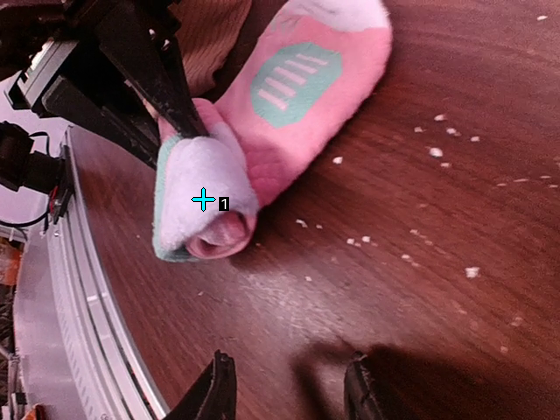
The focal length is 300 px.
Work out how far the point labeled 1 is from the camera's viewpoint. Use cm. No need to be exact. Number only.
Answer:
9
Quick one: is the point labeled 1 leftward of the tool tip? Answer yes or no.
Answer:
yes
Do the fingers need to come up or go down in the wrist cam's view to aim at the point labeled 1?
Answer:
up
